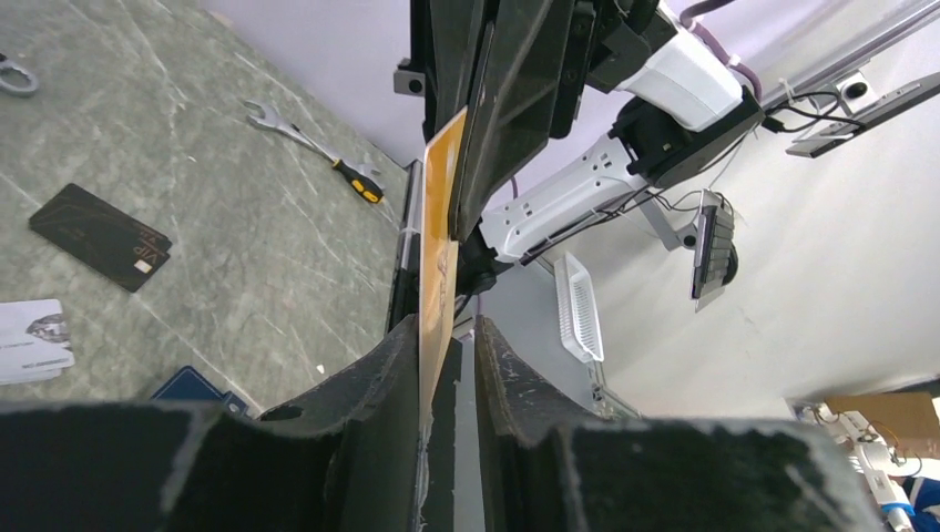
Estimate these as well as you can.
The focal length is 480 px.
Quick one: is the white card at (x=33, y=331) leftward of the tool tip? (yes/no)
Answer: Yes.
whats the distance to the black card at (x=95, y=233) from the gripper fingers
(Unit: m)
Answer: 0.399 metres.
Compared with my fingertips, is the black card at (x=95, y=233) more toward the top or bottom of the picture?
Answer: Top.
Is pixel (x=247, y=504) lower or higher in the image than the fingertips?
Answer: Lower.
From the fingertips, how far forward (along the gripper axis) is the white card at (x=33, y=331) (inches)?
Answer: 3.7 inches.
